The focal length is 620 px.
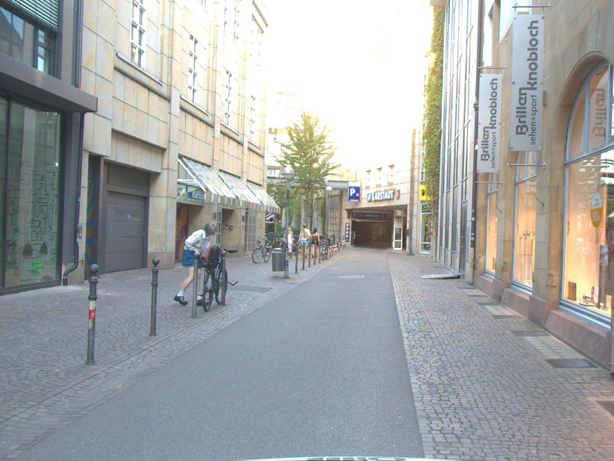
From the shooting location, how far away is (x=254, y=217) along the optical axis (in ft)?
118

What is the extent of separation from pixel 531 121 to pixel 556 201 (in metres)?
1.39

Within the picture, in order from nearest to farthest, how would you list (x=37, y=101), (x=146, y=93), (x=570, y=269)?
(x=570, y=269) → (x=37, y=101) → (x=146, y=93)

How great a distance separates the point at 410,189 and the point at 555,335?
32556 mm

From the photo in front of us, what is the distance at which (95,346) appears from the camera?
22.6 feet

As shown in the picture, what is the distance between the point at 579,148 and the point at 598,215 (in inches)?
66.2

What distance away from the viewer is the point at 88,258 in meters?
16.1

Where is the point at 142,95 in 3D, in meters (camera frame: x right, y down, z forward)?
(-4.94, -3.86, 18.73)

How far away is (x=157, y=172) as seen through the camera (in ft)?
67.7

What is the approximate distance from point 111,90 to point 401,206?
30.6m

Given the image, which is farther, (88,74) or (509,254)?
(88,74)

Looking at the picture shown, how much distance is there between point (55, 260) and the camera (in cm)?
1434

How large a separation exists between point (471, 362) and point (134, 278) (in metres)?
12.4

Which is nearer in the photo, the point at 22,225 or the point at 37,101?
the point at 37,101

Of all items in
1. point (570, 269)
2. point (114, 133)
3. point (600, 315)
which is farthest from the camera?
point (114, 133)

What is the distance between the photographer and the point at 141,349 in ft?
25.9

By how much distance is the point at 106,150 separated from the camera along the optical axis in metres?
16.3

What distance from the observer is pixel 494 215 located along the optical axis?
17.3 m

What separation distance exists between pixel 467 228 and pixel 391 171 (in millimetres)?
26798

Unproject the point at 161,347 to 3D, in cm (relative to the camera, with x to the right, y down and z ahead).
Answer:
(-189, 145, 812)

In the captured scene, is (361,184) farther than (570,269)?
Yes

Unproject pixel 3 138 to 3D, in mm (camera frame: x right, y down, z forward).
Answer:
(-6994, -2019, 14470)

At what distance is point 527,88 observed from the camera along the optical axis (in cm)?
1011
